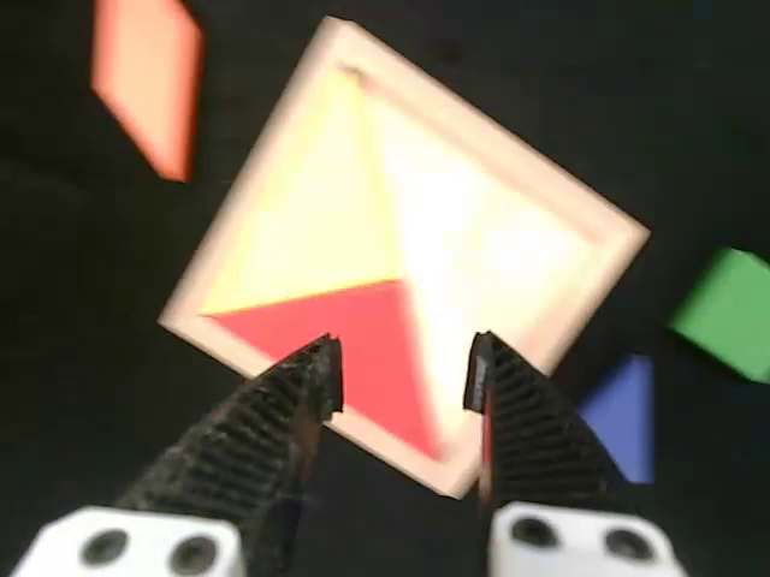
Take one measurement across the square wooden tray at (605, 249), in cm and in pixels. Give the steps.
Real size: about 13.7 cm
Opposite edges: (244, 166), (559, 361)
Size in pixels = sqrt((559 - 244)^2 + (361 - 166)^2) = 370 px
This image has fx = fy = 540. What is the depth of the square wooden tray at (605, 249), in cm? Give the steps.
Distance = focal length * real size / size in pixels = 540 * 13.7 / 370 = 20.0 cm
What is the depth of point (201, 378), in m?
0.206
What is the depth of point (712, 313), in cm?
19.4
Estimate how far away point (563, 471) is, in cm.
8.9
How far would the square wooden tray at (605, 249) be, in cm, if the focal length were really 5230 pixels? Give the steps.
Distance = focal length * real size / size in pixels = 5230 * 13.7 / 370 = 193.7 cm
